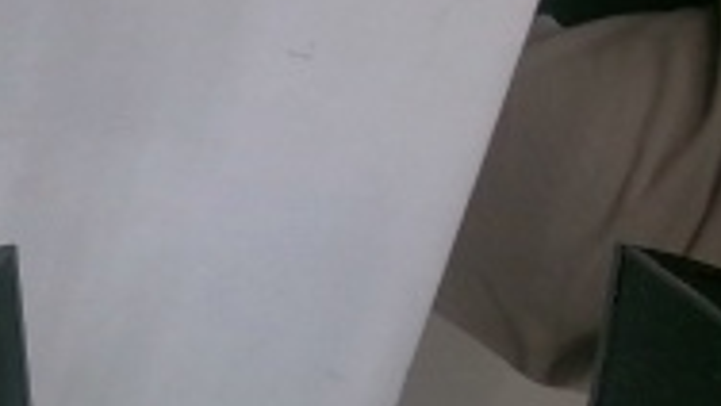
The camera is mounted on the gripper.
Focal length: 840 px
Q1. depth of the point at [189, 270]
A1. Approx. 0.235 m.

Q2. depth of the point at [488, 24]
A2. Approx. 0.245 m.

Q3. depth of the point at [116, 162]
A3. Approx. 0.222 m.

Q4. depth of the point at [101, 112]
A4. Approx. 0.218 m.

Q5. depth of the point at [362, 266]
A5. Approx. 0.250 m.

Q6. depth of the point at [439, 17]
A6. Approx. 0.240 m.

